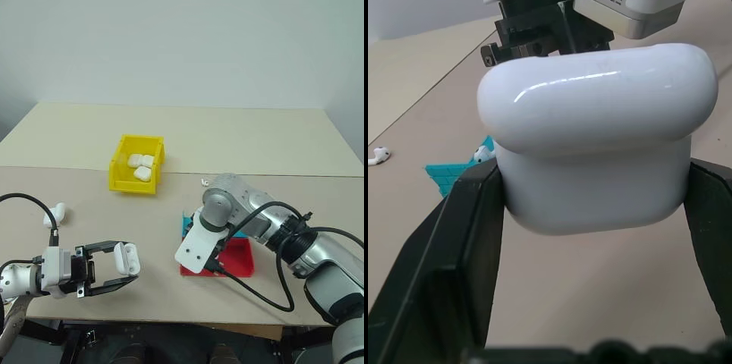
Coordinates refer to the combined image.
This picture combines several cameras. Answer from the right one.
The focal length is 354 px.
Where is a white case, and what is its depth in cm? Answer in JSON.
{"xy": [599, 135], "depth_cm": 7.2}
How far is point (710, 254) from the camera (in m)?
0.08
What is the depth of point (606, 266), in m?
0.17
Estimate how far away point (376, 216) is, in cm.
26.2
